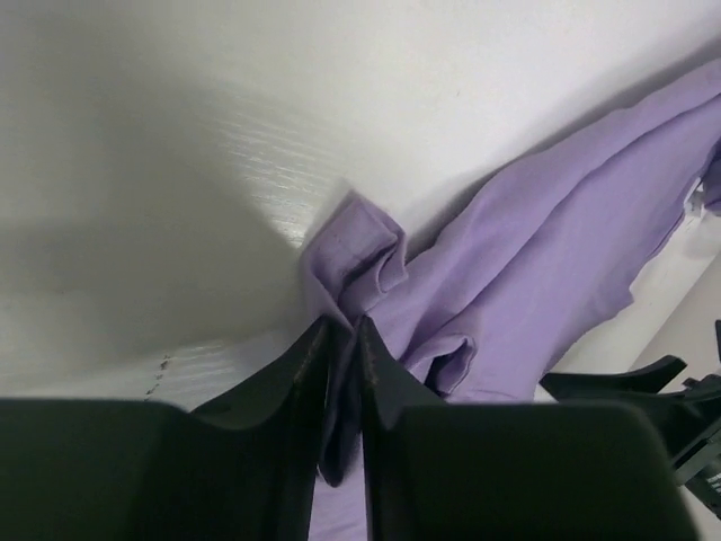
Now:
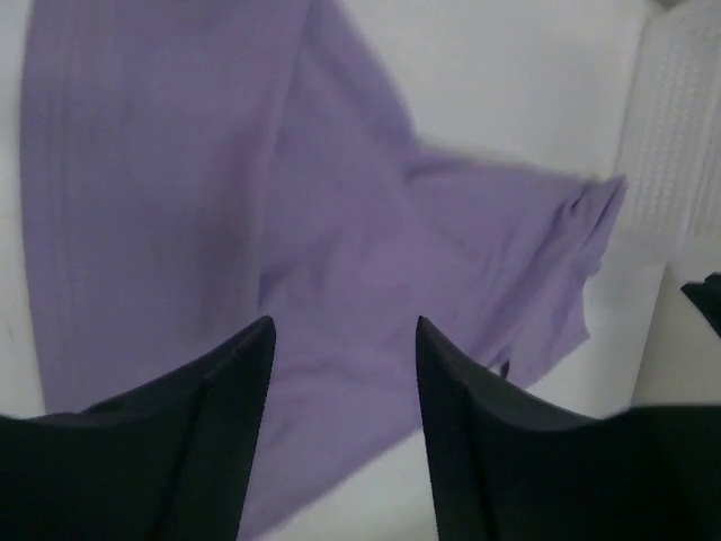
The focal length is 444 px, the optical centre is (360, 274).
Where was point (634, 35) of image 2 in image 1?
out of view
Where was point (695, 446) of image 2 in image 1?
on the gripper
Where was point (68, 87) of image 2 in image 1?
out of view
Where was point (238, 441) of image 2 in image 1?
on the gripper
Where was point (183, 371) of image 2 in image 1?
on the gripper
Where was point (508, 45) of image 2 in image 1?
out of view
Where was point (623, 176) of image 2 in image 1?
out of view
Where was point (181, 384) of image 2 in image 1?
on the gripper
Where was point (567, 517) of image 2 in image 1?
on the gripper
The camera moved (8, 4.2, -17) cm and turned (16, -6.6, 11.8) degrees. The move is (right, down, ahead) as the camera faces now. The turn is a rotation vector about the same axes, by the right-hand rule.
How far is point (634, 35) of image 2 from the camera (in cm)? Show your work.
Same point in image 1: out of view, so can't triangulate
Depth by eye ≈ 55.0 cm
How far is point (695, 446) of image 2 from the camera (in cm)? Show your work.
Same point in image 1: it moves with the camera, so can't triangulate
Depth by eye ≈ 3.2 cm
